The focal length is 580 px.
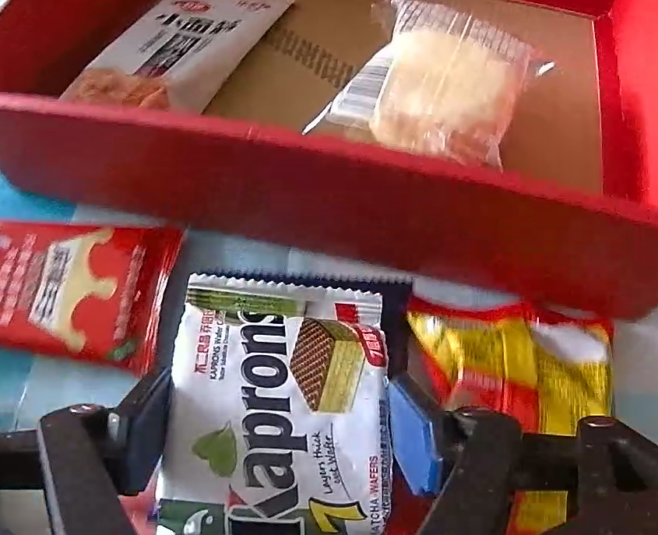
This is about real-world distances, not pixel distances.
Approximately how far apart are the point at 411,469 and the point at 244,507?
0.038 m

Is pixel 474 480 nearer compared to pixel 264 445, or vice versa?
pixel 474 480

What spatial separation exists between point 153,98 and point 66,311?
92mm

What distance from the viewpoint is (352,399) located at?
129mm

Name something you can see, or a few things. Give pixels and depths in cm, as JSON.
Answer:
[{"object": "red box", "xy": [349, 205], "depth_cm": 18.3}]

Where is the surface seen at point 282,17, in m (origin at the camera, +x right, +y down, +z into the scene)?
(-0.022, -0.127, 0.276)

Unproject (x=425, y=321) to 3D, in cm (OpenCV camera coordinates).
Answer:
(3.2, 1.8, 18.8)

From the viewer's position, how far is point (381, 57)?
204mm

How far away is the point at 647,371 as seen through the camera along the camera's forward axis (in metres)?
0.191

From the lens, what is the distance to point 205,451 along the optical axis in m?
0.123

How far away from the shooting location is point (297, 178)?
17.6 centimetres

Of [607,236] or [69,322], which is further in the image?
[69,322]

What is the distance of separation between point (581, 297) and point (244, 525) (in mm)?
138

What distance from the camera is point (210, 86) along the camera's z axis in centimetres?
24.2

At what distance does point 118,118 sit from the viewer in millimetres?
169

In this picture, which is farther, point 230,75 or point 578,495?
point 230,75

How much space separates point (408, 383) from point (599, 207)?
0.072m

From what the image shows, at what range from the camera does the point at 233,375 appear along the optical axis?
129 mm
